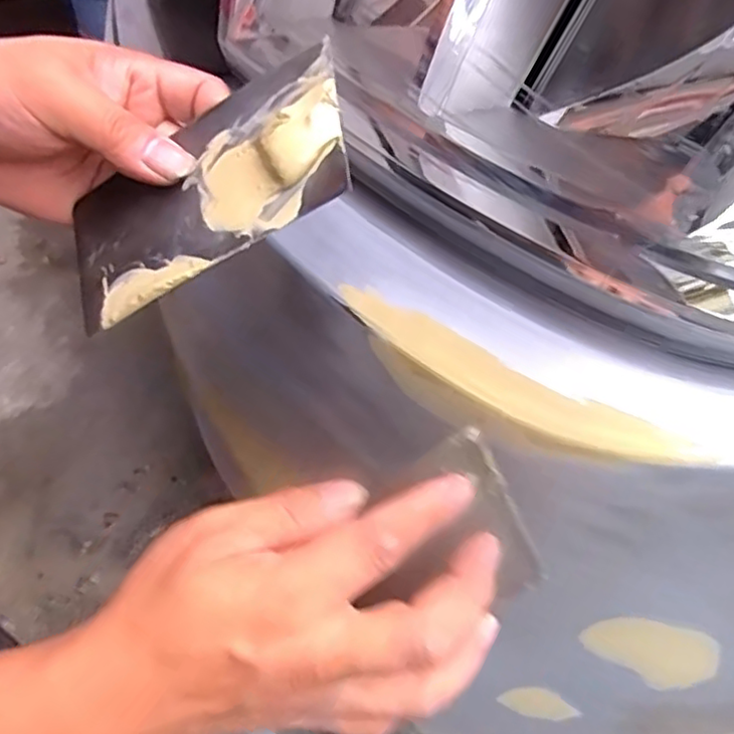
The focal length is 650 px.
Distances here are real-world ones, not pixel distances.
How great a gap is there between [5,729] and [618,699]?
31.4 centimetres

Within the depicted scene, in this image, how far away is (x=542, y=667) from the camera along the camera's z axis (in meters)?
0.363

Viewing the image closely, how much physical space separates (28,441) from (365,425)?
1.100m

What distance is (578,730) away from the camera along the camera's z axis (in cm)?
42.5

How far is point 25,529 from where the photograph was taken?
3.559 feet

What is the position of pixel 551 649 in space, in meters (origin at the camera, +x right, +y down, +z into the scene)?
(0.098, 0.150, 0.348)

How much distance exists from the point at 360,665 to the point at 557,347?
0.141 metres

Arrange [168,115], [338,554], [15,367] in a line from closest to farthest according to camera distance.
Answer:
[338,554]
[168,115]
[15,367]

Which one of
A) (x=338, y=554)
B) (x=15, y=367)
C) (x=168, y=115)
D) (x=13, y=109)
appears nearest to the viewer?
(x=338, y=554)

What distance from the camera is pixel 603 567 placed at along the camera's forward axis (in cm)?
29.1

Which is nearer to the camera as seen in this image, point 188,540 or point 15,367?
point 188,540

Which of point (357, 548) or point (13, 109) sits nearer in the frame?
point (357, 548)

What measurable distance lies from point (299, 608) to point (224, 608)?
25 millimetres

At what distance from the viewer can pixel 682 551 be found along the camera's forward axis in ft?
0.897

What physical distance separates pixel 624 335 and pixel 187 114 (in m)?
0.205

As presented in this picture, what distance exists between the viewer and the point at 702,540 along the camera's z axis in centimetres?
26.5

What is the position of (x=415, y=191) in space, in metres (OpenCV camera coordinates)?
(0.022, -0.079, 0.295)

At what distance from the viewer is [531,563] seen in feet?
0.881

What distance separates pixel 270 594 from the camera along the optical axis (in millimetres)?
218

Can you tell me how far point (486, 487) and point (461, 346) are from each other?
2.35 inches

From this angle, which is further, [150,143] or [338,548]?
[150,143]

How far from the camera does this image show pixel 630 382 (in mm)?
249

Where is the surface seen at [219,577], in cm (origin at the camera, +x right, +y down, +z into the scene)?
(-5.0, 7.1, 22.2)
